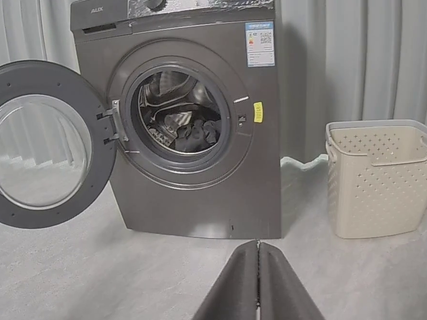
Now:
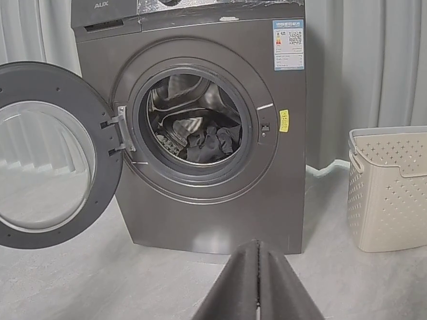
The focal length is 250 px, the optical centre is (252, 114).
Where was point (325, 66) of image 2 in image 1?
[307, 63]
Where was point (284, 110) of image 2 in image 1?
[257, 103]
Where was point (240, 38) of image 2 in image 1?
[218, 39]
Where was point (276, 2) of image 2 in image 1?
[248, 6]
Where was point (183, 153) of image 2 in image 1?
[172, 144]
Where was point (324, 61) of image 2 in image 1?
[307, 59]
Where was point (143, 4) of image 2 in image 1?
[133, 10]
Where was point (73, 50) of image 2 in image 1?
[72, 49]
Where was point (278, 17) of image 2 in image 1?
[250, 20]
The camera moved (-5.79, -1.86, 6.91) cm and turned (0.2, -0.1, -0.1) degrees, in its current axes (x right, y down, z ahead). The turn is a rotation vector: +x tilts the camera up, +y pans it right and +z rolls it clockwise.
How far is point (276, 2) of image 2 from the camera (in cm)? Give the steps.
Same point in image 1: (248, 6)
Lens distortion: too large to triangulate
Depth ≈ 50.0 cm
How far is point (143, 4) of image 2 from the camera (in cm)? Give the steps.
Same point in image 1: (133, 10)
Lens distortion: too large to triangulate
Depth ≈ 51.8 cm
